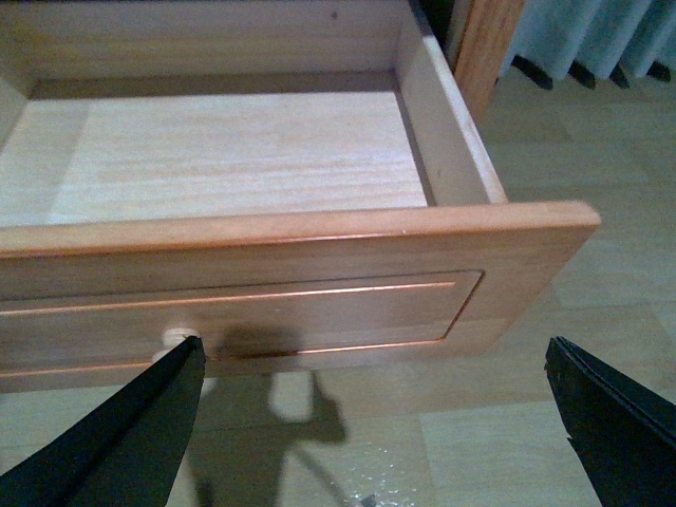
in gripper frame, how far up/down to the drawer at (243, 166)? down 0.034 m
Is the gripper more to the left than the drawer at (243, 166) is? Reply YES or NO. NO
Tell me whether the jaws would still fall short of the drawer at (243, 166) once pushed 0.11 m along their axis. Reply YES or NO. YES
